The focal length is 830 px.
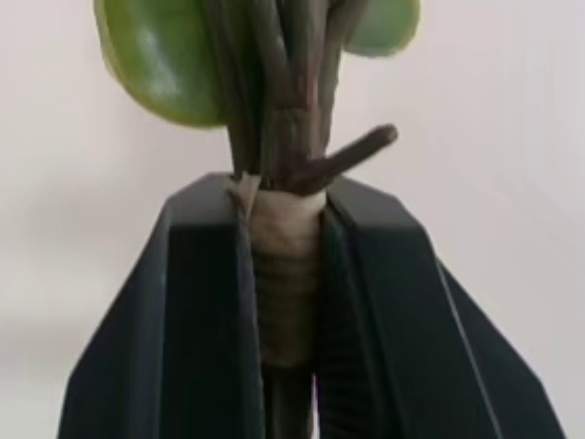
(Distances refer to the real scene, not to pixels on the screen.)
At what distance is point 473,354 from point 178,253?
0.089 feet

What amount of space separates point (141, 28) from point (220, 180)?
22mm

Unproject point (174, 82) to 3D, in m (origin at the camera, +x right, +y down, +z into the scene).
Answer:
(-0.015, -0.017, 0.102)

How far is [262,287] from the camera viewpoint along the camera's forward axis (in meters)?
0.09

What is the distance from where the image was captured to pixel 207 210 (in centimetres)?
8.5

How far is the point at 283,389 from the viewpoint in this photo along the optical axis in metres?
0.09

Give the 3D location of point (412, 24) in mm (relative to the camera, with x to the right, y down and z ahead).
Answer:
(16, -27, 112)

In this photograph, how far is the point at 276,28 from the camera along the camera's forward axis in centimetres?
8.9

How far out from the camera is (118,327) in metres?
0.07

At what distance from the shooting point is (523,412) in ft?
0.23

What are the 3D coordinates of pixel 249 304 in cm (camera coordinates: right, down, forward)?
(-0.4, 0.7, 7.2)

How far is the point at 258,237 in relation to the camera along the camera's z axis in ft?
0.29

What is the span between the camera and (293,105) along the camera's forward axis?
0.09 m

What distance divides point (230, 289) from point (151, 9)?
0.142 ft

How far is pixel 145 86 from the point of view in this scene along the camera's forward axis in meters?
0.10
